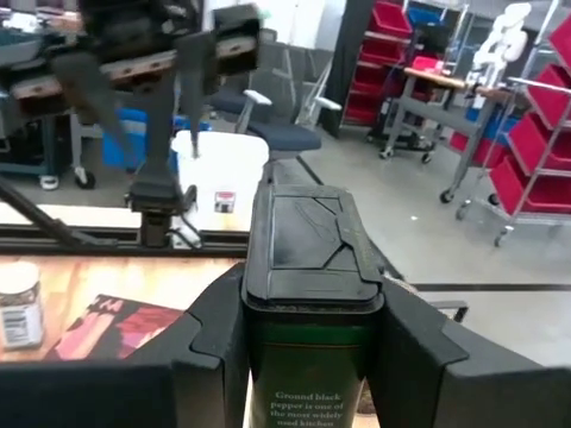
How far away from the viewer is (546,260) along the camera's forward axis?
2.770m

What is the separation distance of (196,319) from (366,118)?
482.4 cm

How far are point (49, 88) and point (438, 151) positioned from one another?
16.614 feet

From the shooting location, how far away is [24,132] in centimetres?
235.0

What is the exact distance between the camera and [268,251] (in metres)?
0.090

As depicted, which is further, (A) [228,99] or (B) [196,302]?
(A) [228,99]

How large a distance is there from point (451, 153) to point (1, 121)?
458.1 cm

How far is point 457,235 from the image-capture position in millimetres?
2876

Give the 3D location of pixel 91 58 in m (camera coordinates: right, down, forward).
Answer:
(-0.124, -0.099, 0.239)

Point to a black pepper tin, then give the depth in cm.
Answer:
(313, 274), 8.4 cm

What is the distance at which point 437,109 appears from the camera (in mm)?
3575

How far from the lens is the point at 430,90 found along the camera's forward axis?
4006 millimetres

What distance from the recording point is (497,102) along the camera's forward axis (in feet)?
9.895

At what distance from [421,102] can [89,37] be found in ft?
13.034

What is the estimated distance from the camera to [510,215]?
278.7 centimetres

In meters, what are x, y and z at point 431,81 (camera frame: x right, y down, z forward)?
(1.407, -1.286, 3.790)

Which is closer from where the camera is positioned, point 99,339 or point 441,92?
point 99,339
